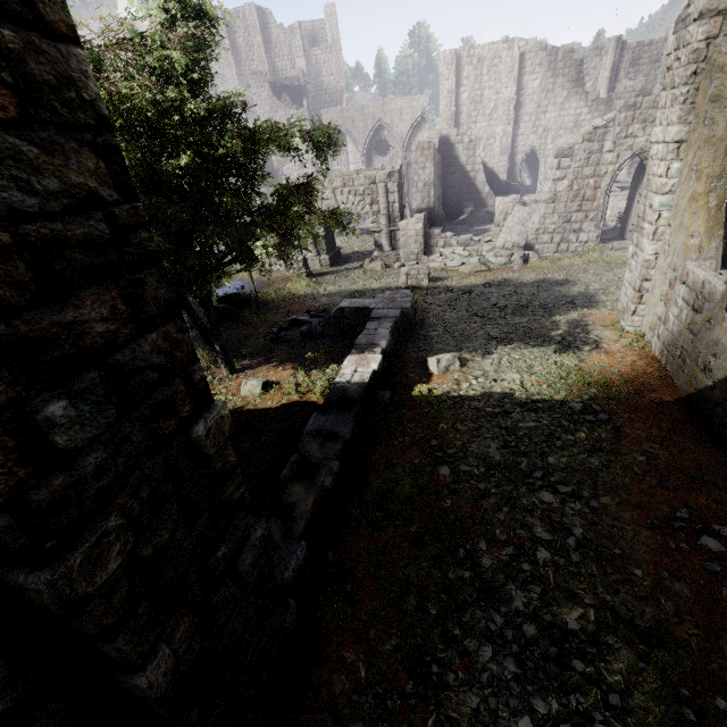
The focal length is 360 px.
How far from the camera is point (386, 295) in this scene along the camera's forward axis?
12289 mm

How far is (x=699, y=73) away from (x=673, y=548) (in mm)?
9523

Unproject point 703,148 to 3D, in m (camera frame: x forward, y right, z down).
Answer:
(7.57, 7.09, -4.48)

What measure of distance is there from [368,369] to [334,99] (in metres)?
56.0

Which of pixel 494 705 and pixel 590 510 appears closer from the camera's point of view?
pixel 494 705

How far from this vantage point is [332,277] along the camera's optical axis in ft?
65.6

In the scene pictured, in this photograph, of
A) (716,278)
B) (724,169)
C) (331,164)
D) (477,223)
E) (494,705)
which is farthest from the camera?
(331,164)

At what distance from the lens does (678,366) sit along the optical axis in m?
7.96

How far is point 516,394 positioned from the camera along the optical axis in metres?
8.42

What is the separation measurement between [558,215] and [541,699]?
1909 cm

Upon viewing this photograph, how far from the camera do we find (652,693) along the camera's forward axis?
3.57 m

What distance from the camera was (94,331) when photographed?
1780 mm

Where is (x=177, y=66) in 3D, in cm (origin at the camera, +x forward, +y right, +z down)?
(555, -284, -454)

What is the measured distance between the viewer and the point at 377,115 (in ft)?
113

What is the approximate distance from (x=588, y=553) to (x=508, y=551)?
1.06 m

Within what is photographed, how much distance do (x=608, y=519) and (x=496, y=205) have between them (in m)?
20.9

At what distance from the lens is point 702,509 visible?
5359 mm

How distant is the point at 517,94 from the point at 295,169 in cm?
2121

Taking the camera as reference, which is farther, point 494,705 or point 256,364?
point 256,364

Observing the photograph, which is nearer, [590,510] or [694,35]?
[590,510]

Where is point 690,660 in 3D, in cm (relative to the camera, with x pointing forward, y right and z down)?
(383, 344, 313)

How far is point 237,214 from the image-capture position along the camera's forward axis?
7.84 metres

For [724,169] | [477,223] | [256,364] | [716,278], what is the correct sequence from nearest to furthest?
[716,278] < [724,169] < [256,364] < [477,223]
